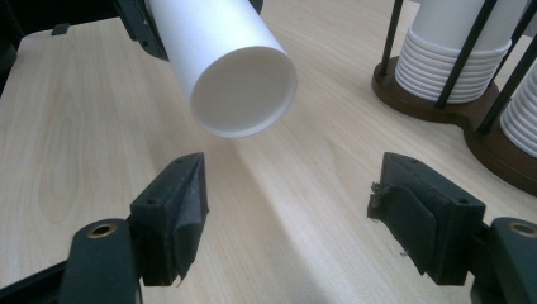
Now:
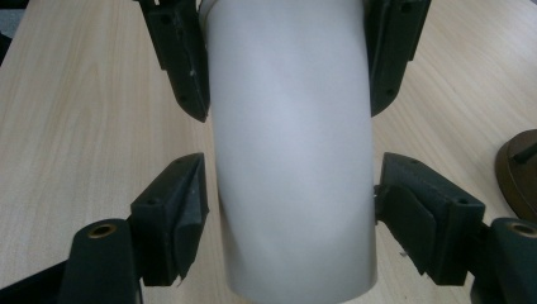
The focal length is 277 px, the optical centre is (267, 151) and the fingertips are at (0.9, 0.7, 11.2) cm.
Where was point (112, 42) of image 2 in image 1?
[80, 76]
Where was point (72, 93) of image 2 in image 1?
[55, 112]
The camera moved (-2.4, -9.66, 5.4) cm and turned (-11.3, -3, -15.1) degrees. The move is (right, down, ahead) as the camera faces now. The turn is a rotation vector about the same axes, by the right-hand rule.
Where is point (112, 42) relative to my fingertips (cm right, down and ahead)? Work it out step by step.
Match in image 1: (80, 76)
Lens distortion: small
Corrected for the turn = (80, 76) rotated by (11.3, 3, 15.1) degrees = (119, -32)
Disparity in y = -32 − 42 = -74 px
Pixels from centre = -32 − 151 = -183 px
Depth = (focal length × move down − pixels from centre × move ahead) / disparity = (277 × (-9.66) − (-183) × 5.4) / (-74) = (-2675.82 − (-988.2)) / (-74) = -1687.62 / (-74) = 22.8 cm
Right of the camera ≈ -13.0 cm
Down from the camera ≈ -9.1 cm
Offset = (right, down, depth) − fingertips = (-13.0, -9.1, 22.8) − (0.9, 0.7, 11.2) = (-13.9, -9.8, 11.6) cm
Between the fingers? no
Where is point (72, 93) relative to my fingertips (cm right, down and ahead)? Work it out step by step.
Match in image 1: (55, 112)
Lens distortion: small
Corrected for the turn = (55, 112) rotated by (11.3, 3, 15.1) degrees = (89, 2)
Disparity in y = 2 − 93 = -91 px
Pixels from centre = 2 − 151 = -149 px
Depth = (focal length × move down − pixels from centre × move ahead) / disparity = (277 × (-9.66) − (-149) × 5.4) / (-91) = (-2675.82 − (-804.6)) / (-91) = -1871.22 / (-91) = 20.6 cm
Right of the camera ≈ -14.7 cm
Down from the camera ≈ -4.5 cm
Offset = (right, down, depth) − fingertips = (-14.7, -4.5, 20.6) − (0.9, 0.7, 11.2) = (-15.6, -5.2, 9.4) cm
Between the fingers? no
